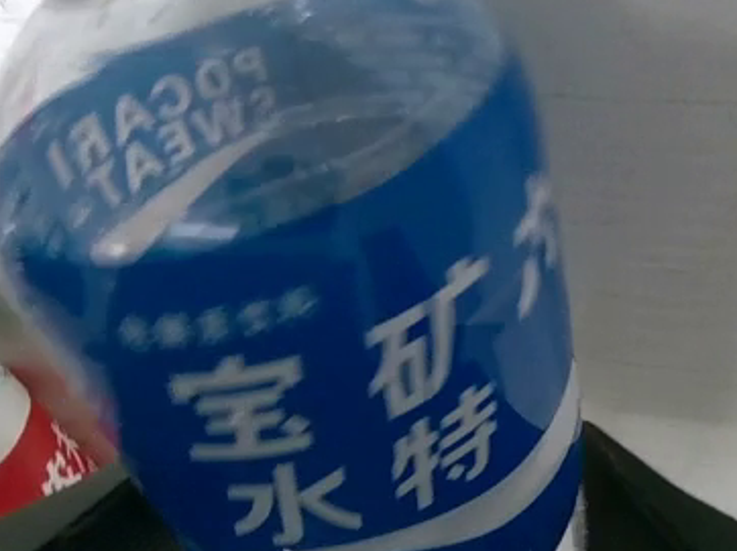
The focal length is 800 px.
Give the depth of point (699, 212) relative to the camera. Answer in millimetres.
118 mm
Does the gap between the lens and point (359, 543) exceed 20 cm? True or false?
false
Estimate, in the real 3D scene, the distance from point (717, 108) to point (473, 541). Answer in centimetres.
6.6 cm
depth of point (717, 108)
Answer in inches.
4.2 in
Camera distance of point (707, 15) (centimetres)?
10.0 cm
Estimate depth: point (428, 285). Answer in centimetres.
7.9 cm
